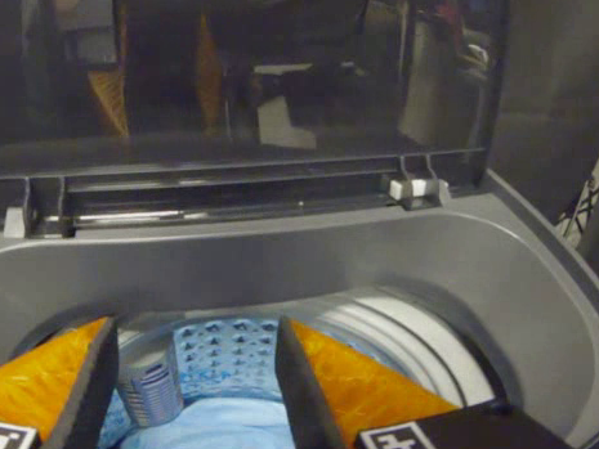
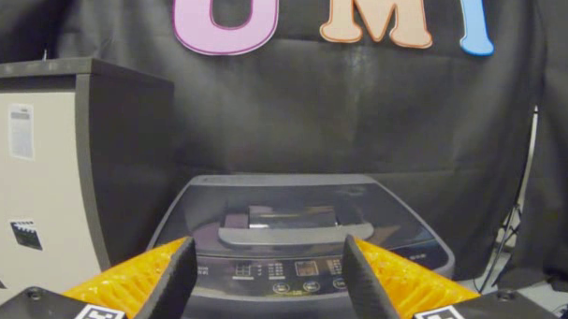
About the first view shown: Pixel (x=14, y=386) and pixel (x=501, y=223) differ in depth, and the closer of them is pixel (x=14, y=386).
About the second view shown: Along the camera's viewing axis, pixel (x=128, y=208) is 34.0 cm out.
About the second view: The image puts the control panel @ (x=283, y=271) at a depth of 33.1 cm.
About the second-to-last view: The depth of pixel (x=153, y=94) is 19.3 cm.
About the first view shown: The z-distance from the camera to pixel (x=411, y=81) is 23.1 cm.
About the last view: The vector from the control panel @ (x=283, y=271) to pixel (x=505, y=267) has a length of 124.0 cm.
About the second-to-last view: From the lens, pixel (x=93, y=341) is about 12.6 cm away.
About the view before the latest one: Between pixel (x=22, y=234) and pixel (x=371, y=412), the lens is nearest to pixel (x=371, y=412).
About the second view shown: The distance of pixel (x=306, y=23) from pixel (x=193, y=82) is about 32.0 cm.
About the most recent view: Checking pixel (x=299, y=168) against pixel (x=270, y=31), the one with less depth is pixel (x=270, y=31).
